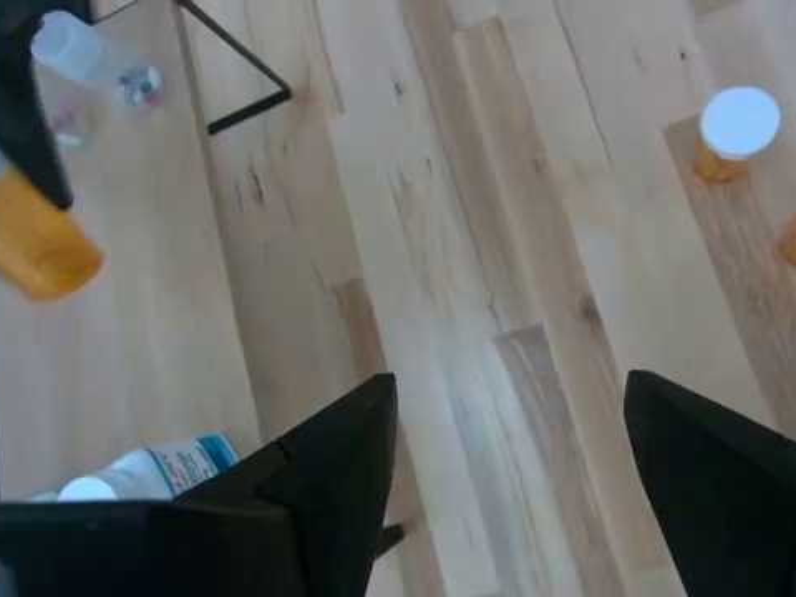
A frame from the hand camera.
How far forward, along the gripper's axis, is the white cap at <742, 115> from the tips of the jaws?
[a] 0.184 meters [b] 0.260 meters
[b]
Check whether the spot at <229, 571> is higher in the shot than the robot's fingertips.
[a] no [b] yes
[a]
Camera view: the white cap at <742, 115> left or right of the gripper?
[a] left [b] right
[b]
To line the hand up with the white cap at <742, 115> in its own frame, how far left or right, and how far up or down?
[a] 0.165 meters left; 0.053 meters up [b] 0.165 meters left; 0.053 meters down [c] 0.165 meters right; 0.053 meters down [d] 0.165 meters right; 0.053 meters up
[d]
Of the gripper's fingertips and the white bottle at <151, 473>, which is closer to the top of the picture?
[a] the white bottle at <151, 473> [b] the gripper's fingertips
[b]
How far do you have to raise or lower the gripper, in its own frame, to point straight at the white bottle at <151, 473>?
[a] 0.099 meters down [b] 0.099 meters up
[a]
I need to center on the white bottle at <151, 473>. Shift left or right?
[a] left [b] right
[a]
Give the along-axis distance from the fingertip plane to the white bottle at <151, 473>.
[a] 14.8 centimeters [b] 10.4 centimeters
[b]
